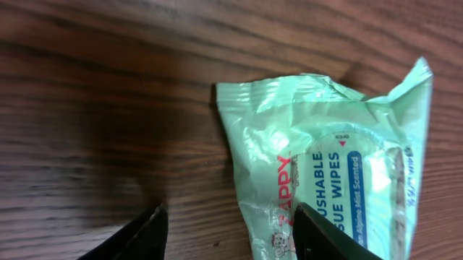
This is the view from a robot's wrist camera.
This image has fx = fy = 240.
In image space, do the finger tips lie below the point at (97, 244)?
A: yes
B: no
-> B: no
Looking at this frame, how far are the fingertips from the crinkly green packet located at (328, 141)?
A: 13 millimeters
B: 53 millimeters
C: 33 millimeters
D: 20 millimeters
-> B: 53 millimeters
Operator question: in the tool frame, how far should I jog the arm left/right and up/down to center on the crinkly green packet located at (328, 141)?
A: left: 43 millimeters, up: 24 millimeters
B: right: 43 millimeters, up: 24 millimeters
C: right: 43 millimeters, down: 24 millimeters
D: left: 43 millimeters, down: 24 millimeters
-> B: right: 43 millimeters, up: 24 millimeters
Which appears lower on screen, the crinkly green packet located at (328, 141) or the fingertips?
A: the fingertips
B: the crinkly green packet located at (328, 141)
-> A: the fingertips
